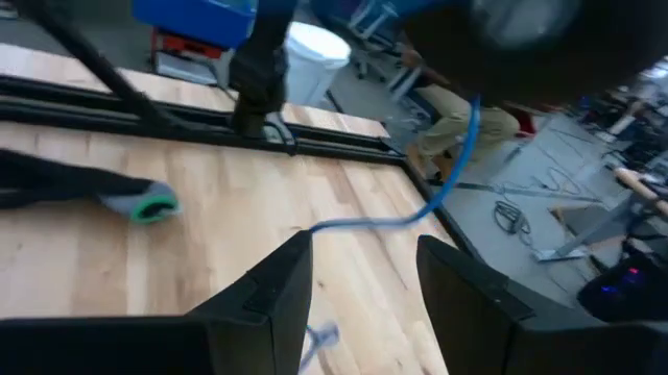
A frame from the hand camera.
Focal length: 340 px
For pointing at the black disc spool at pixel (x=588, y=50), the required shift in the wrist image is up.
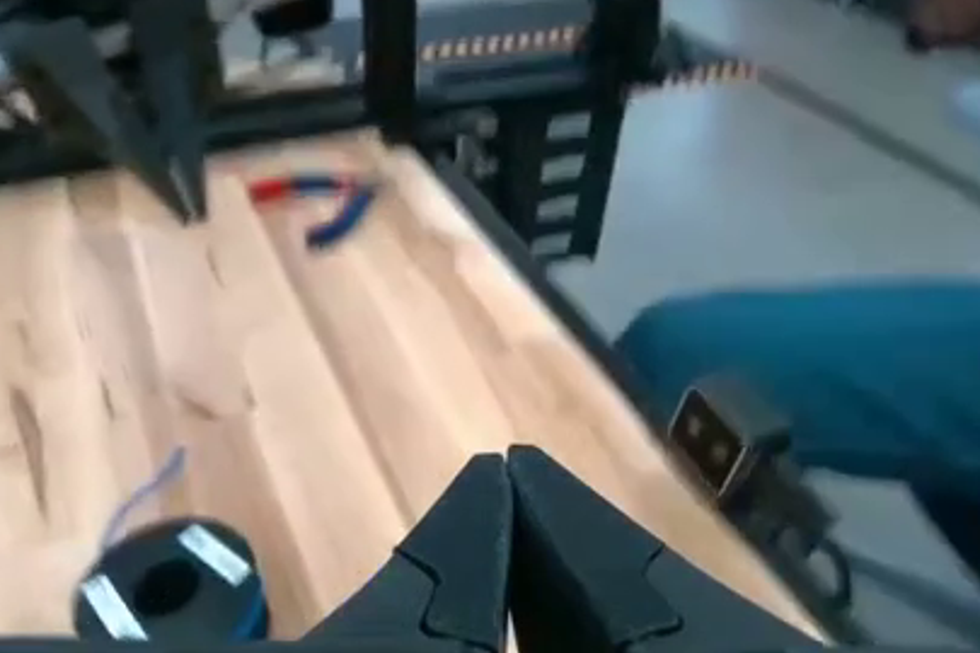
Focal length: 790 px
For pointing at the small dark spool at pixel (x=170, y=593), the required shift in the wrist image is down.
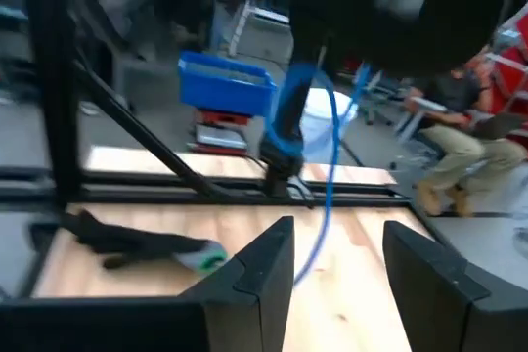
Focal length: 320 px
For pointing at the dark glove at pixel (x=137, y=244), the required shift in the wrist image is down.
